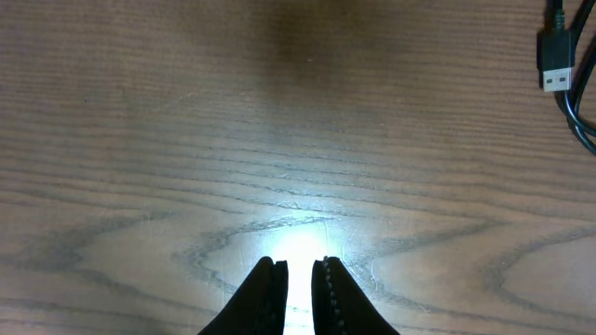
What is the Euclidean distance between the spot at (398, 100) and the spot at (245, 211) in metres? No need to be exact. 0.12 m
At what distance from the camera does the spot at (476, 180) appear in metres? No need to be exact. 0.20 m
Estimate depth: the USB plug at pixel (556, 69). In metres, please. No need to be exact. 0.17 m
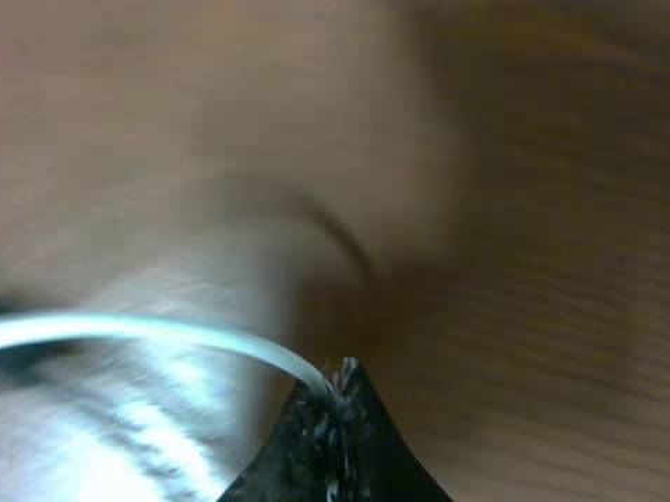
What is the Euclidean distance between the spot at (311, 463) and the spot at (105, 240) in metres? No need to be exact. 0.08 m
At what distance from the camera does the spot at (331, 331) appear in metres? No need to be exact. 0.11 m
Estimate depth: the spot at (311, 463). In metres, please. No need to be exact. 0.06 m
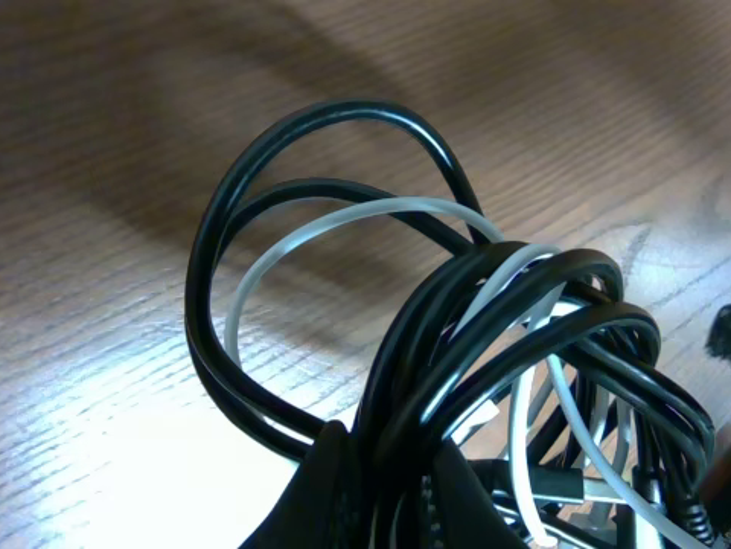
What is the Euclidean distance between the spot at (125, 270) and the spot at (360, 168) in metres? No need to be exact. 0.09 m
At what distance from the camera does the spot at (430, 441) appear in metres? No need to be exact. 0.08 m
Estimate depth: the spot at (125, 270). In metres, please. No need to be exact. 0.16 m
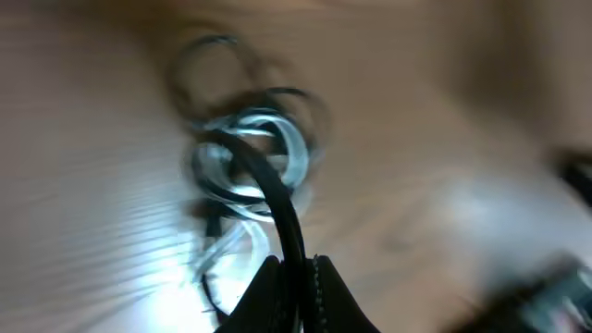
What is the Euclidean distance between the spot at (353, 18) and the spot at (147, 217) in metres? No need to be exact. 0.23 m
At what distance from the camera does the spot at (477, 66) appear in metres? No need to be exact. 0.33 m
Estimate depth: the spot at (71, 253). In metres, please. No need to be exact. 0.19 m
